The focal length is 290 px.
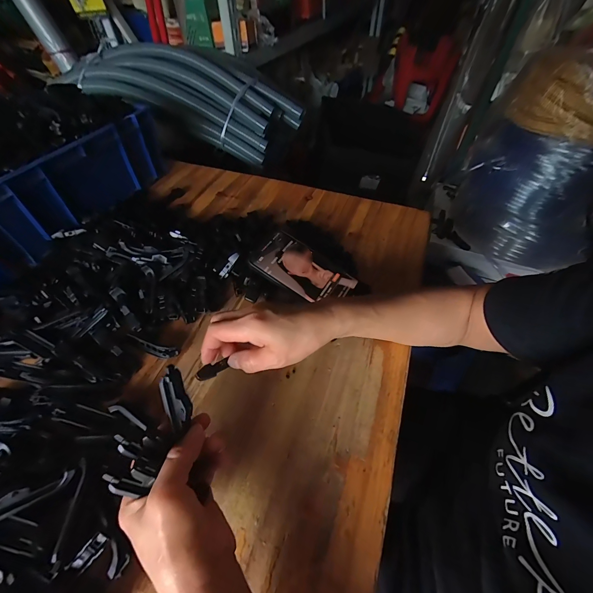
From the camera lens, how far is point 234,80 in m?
0.732

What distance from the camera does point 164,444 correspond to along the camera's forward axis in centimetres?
22.0

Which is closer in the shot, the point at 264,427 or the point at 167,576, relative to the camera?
the point at 167,576

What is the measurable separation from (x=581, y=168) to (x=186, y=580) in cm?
95.6

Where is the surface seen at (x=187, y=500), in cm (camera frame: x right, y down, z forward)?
(-7.6, 14.2, 20.1)

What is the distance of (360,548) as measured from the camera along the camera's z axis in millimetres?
241

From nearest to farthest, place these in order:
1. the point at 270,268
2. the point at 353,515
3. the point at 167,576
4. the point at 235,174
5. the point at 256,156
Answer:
the point at 167,576
the point at 353,515
the point at 270,268
the point at 235,174
the point at 256,156

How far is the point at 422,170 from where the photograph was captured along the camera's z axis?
106.9cm

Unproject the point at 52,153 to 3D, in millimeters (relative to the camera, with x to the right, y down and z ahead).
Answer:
(-355, -207, 419)

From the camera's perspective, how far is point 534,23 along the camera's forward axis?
29.89 inches

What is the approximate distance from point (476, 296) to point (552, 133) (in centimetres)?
56.9

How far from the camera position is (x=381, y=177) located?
48.01 inches

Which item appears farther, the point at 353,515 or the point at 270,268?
the point at 270,268

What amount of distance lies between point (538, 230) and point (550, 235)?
3.1cm

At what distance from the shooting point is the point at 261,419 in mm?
309

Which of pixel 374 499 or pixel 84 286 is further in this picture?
pixel 84 286

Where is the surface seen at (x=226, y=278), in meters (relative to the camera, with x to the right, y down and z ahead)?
(-0.102, -0.026, 0.418)

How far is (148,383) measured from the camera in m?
0.334

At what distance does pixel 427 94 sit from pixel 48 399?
2.587 metres

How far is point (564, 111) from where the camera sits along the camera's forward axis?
59.2 centimetres

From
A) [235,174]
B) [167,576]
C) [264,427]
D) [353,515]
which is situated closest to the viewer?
[167,576]

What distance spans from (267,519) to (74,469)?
0.573ft

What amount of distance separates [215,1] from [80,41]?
3.347 ft
